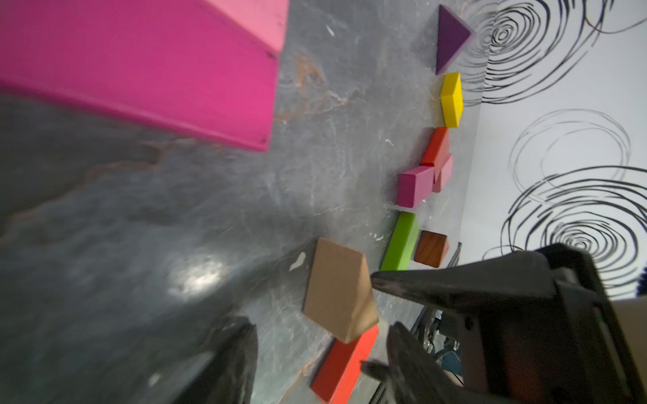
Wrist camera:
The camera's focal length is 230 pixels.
The tan triangle seen at (336, 297) lies at roughly eleven centimetres from the camera.
distance from the tan triangle seen at (336, 297) to the red brick seen at (344, 364) is roughly six centimetres
The depth of the red brick seen at (344, 364) is fifteen centimetres.
Of pixel (281, 204) and pixel (482, 354), the one sitting further away is pixel (482, 354).
Along the camera's viewing axis, pixel (418, 21) is eighteen centimetres out.
Pixel (185, 140) sits seven centimetres from the camera.
